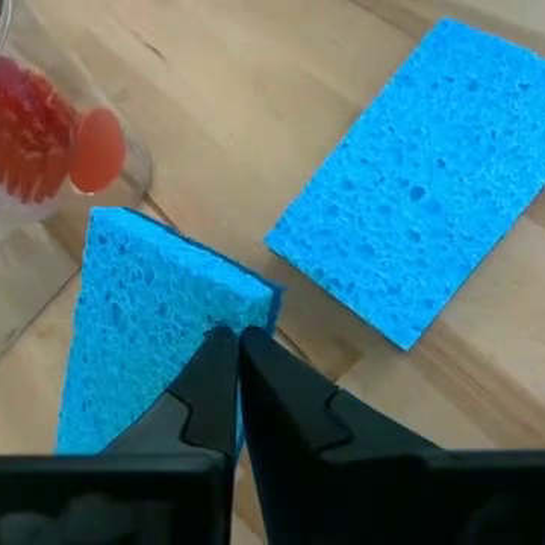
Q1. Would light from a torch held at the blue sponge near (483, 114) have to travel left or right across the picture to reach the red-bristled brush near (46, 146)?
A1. Left

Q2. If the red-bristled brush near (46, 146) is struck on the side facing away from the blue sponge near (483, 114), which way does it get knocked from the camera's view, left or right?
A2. Right

